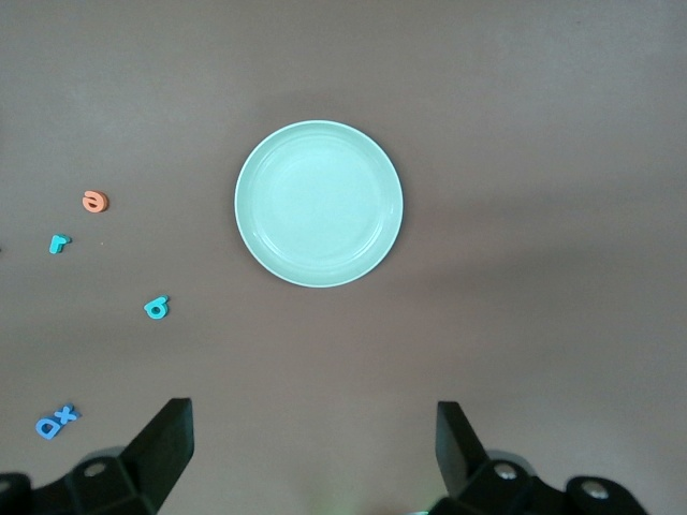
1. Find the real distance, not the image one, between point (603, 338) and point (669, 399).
14.8 cm
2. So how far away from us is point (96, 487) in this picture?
9.9 cm
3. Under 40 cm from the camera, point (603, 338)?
No
